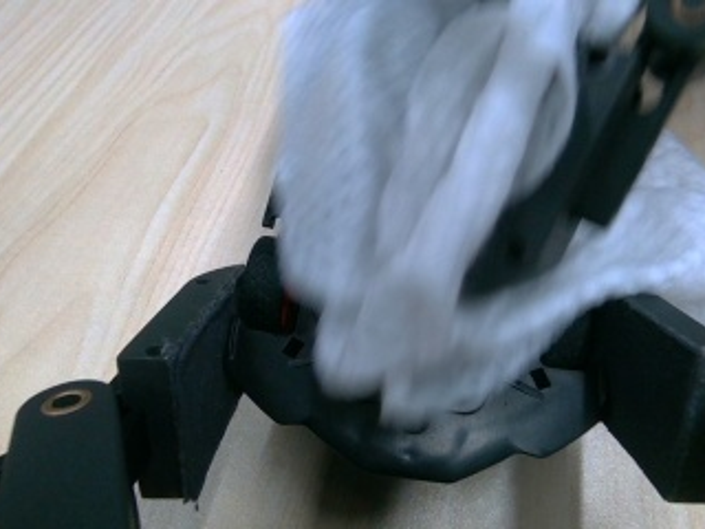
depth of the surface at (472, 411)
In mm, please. About 69 millimeters.
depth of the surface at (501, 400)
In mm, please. About 71 millimeters.
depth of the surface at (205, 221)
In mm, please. About 146 millimeters.
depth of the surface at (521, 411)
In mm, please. About 71 millimeters.
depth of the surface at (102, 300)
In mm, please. About 134 millimeters.
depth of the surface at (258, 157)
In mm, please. About 160 millimeters.
